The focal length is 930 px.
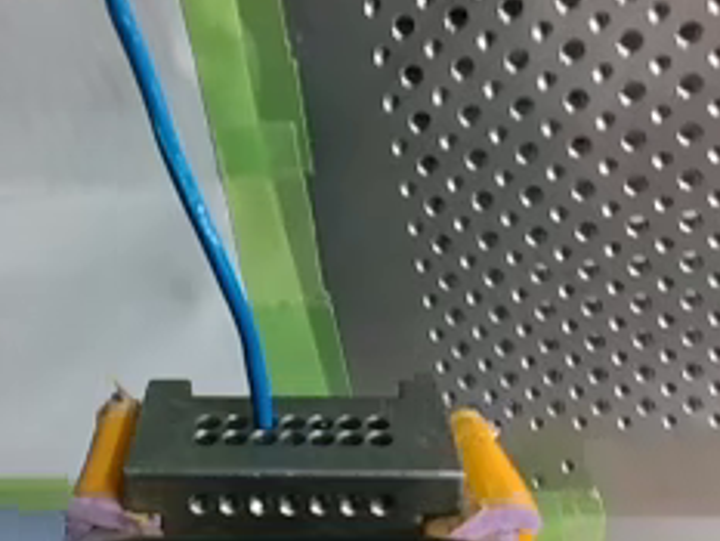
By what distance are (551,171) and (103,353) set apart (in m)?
0.26

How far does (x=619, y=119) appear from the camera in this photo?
1.222 ft

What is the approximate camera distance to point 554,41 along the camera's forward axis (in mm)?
359

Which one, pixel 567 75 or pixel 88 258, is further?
pixel 88 258

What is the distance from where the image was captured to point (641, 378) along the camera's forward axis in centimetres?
44.5

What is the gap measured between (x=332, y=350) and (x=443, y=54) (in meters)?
0.16

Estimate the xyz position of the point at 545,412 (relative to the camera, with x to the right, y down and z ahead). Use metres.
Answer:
(0.090, 0.070, 0.464)

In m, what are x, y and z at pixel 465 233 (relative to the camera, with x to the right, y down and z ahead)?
(0.046, -0.016, 0.412)

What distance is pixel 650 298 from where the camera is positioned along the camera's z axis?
0.42 metres

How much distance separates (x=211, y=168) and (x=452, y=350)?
144 millimetres

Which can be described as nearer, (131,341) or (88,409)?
(131,341)

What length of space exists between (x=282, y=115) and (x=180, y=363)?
16.0 cm

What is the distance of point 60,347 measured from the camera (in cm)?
49.9

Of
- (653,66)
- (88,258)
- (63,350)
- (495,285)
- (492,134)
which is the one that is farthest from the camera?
(63,350)

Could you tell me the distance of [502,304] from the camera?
43.1cm

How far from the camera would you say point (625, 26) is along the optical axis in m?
0.35

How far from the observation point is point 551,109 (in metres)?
0.37
